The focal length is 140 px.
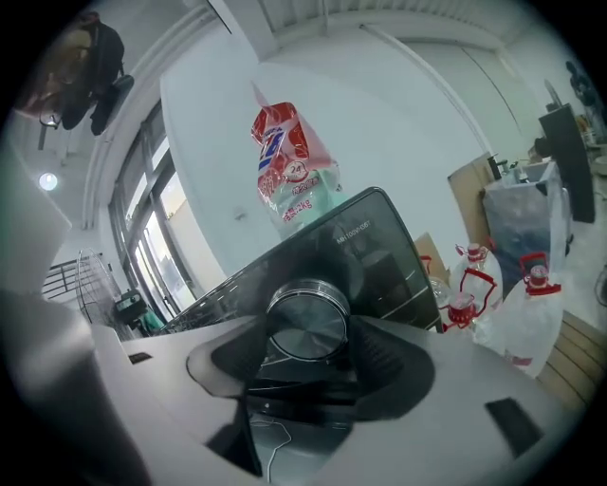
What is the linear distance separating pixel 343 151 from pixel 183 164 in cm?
136.4

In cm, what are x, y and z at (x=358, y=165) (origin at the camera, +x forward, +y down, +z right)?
(77.2, -48.1, 31.0)

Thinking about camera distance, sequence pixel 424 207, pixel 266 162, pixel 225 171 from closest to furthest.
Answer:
pixel 266 162
pixel 424 207
pixel 225 171

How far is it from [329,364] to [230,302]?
0.368 ft

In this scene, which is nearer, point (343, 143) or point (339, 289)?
point (339, 289)

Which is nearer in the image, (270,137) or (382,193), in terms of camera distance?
(382,193)

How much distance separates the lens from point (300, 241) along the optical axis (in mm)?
110

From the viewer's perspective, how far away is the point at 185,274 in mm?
1517

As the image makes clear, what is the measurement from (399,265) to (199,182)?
137.6 centimetres

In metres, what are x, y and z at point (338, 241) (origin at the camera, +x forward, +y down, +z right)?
(0.107, -0.003, 0.024)

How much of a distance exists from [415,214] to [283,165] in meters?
0.936

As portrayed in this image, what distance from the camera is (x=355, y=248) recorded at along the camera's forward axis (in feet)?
0.346

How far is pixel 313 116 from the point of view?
0.750 meters

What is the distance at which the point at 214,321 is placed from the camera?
13.0cm

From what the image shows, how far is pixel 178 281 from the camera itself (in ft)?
5.189

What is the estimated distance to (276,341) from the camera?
0.108 meters

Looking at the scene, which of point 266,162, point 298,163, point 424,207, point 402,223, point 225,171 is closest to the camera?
point 402,223

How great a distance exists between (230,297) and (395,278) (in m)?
0.146

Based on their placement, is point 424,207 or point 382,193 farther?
point 424,207

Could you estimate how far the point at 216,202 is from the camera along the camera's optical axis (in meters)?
0.952

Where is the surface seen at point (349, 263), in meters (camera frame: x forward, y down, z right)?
(0.106, 0.014, 0.033)

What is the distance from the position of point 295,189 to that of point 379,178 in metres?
0.822

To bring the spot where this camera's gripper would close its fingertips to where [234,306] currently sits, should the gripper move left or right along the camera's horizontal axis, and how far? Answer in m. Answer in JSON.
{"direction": "left", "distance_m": 0.062}

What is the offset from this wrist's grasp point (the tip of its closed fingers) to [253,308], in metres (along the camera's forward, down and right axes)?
(0.019, 0.007, -0.044)

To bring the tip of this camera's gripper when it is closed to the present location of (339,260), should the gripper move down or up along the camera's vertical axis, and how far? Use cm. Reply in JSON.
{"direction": "up", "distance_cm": 4.1}

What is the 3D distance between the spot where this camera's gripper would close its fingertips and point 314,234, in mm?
62

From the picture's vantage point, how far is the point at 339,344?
0.107 meters
